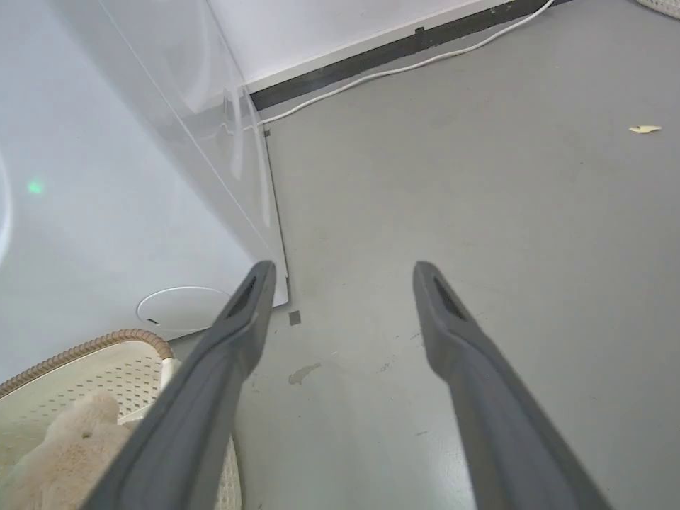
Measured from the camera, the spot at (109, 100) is 211 millimetres away.
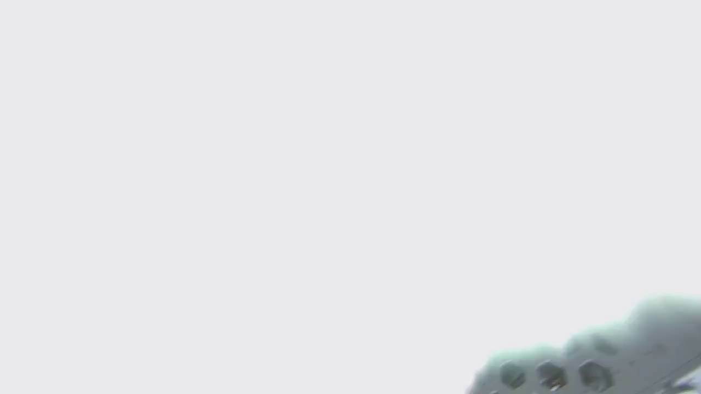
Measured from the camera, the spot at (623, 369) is 222 millimetres away.
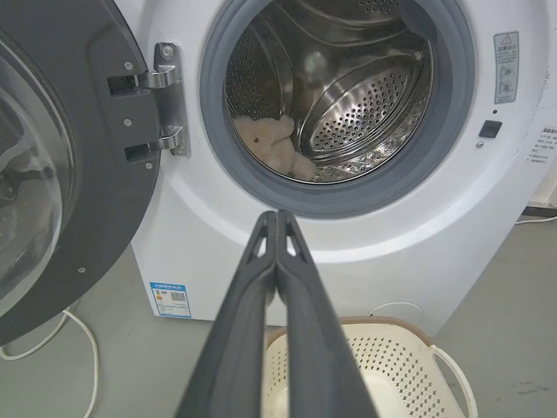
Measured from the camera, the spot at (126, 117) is 300 millimetres away.
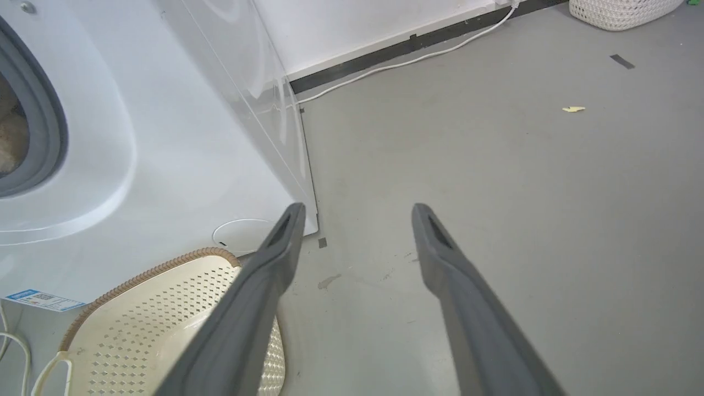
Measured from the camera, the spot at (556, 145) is 533 millimetres away.
